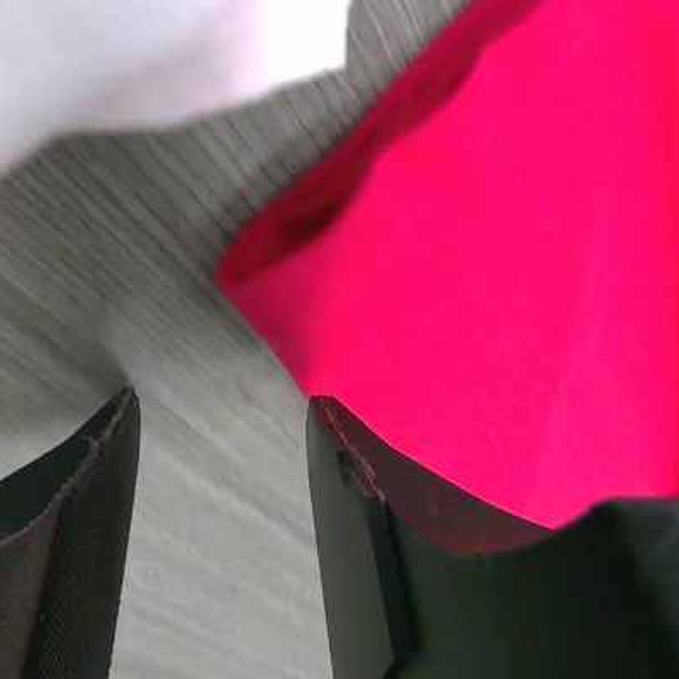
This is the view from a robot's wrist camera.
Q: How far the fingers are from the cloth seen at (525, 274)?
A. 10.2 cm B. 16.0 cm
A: A.
